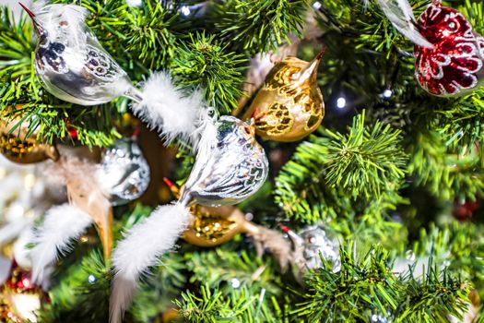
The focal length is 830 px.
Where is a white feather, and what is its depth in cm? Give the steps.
Location: (56, 236)
Opposite edges: (32, 279), (76, 208)
Span in the image = √((76 - 32)² + (279 - 208)²) = 84 px
Physical span ≈ 6.4 cm
Depth = focal length × physical span / span in the image = 830 × 6.4 / 84 = 63.2 cm
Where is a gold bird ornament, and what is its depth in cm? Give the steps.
Location: (229, 228)
Opposite edges: (163, 179), (289, 251)
Span in the image = √((289 - 163)² + (251 - 179)²) = 145 px
Physical span ≈ 11.6 cm
Depth = focal length × physical span / span in the image = 830 × 11.6 / 145 = 66.4 cm
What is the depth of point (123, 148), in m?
0.693
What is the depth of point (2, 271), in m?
0.725
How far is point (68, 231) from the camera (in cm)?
64.0
